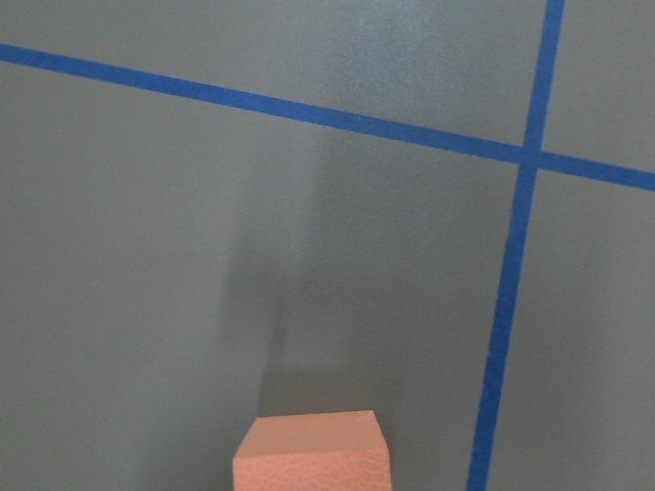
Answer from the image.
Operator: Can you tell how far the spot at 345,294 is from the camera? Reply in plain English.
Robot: Depth: 25 cm.
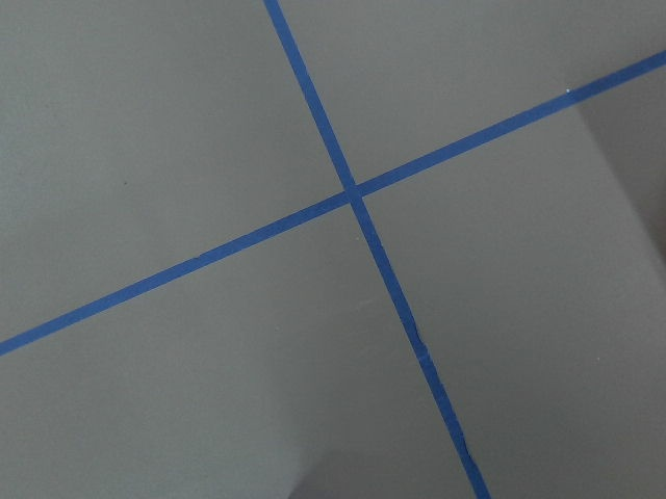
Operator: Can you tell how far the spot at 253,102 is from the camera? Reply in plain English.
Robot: Depth: 38 cm.
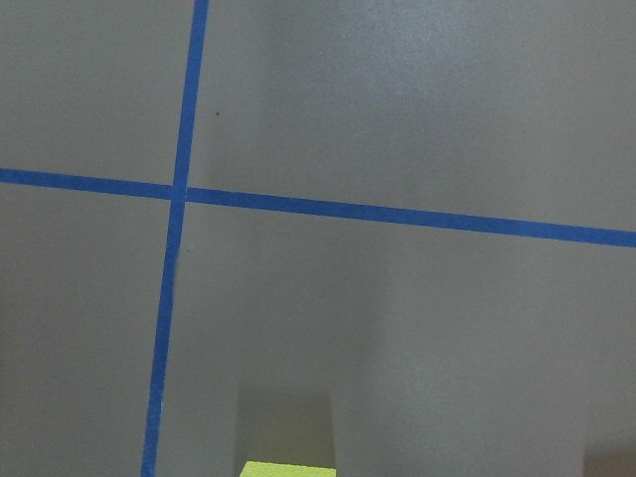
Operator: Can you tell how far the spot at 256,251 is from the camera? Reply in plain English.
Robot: Depth: 31 cm.
